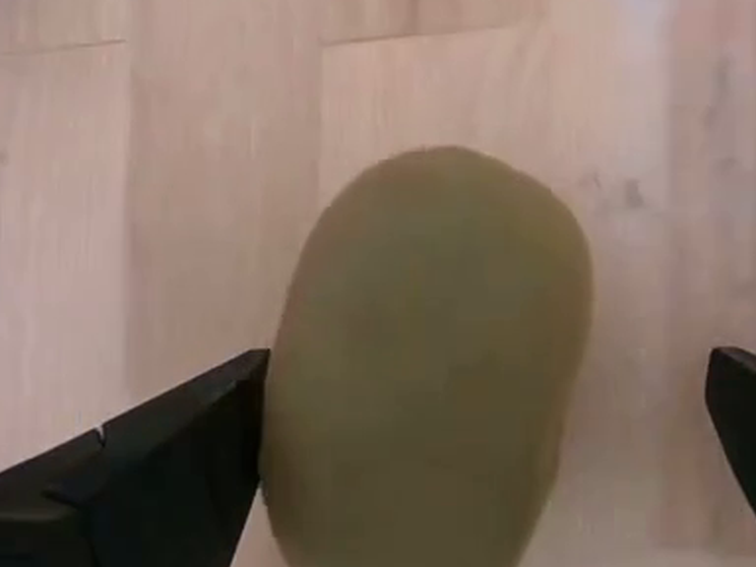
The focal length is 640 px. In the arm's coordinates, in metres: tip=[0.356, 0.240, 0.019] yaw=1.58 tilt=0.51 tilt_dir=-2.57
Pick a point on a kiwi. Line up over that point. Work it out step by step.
Kiwi: at (426, 377)
Spot straight below the gripper: (489, 374)
Gap right in the image ≈ -0.004 m
Gap up in the image ≈ 0.002 m
Image right, in the arm's axes = (cos(yaw), sin(yaw)) = (cos(1.58), sin(1.58)) = (-0.009, 1.000)
Image up, in the arm's axes = (-sin(yaw), cos(yaw)) = (-1.000, -0.009)
Move = gap right × image right + gap up × image up = -0.004 × (-0.009, 1.000) + 0.002 × (-1.000, -0.009) = (-0.002, -0.004) m
Target = tip + move = (0.356, 0.240) + (-0.002, -0.004) = (0.354, 0.236) m
Distance to move = √((-0.002)² + (-0.004)²) = 0.004 m
Already lined up (within 0.02 m)? 0.004 < 0.02, so yes
